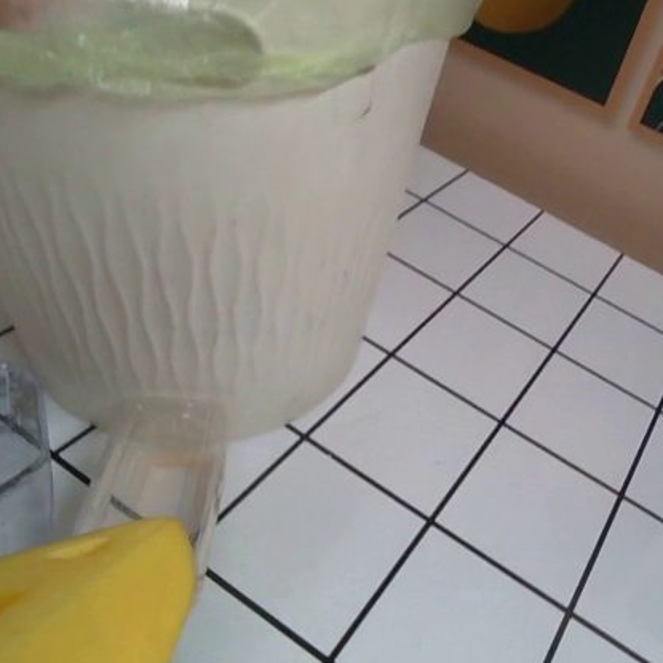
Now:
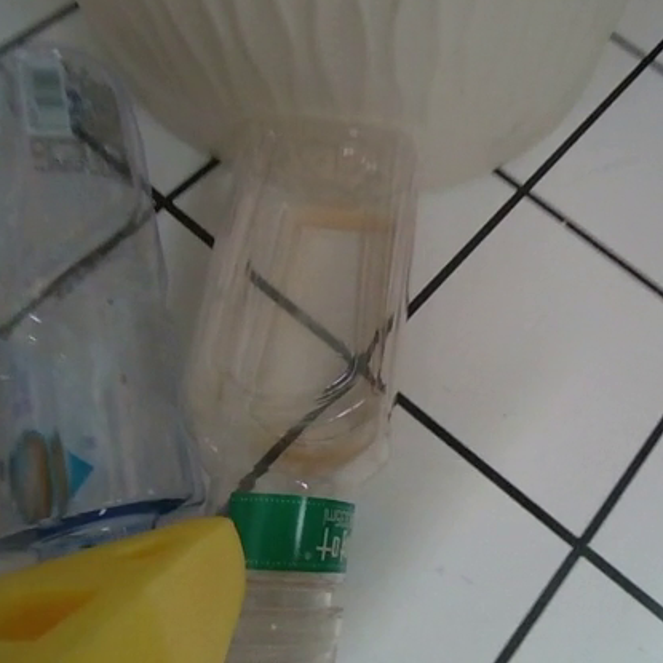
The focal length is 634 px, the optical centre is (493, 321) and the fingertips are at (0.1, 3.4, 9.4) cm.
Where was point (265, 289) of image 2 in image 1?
[120, 508]
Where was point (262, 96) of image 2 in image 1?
[136, 387]
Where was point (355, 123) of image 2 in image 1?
[191, 399]
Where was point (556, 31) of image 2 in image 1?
[307, 348]
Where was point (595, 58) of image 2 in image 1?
[352, 353]
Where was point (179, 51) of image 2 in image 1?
[88, 365]
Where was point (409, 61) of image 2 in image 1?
[221, 367]
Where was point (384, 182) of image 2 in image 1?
[205, 436]
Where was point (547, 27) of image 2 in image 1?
[300, 347]
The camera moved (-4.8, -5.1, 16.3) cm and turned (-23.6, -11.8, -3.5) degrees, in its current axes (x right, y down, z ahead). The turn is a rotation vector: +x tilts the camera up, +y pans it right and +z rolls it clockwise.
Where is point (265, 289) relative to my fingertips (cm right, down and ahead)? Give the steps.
Same point in image 1: (120, 508)
Lens distortion: small
Corrected for the turn = (120, 508) rotated by (23.6, 11.8, 3.5) degrees = (285, 219)
Parallax in y = 219 − 289 = -70 px
Pixels from centre = 219 − 321 = -102 px
Depth = (focal length × move down − pixels from centre × move ahead) / parallax = (634 × (-5.1) − (-102) × 16.3) / (-70) = (-3233.4 − (-1662.6)) / (-70) = -1570.8 / (-70) = 22.4 cm
Right of the camera = (x − centre x) × depth / focal length = (265 − 493) × 22.4 / 634 = -8.1 cm
Down from the camera = (y − centre y) × depth / focal length = (289 − 321) × 22.4 / 634 = -1.1 cm
From the fingertips = (right, down, depth) − fingertips = (-8.1, -1.1, 22.4) − (0.1, 3.4, 9.4) = (-8.2, -4.5, 13.0) cm
Would closing now pinch that exact spot? no
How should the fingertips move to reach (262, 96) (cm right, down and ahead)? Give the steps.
Same point in image 1: (136, 387)
Lens distortion: small, but the parallax is too slight for a reliable depth
Depth by eye ≈ 19.3 cm
Right of the camera = (x − centre x) × depth / focal length = (262 − 493) × 19.3 / 634 = -7.0 cm
Down from the camera = (y − centre y) × depth / focal length = (96 − 321) × 19.3 / 634 = -6.8 cm
From the fingertips = (right, down, depth) − fingertips = (-7.0, -6.8, 19.3) − (0.1, 3.4, 9.4) = (-7.1, -10.2, 9.9) cm
Would closing now pinch that exact spot? no
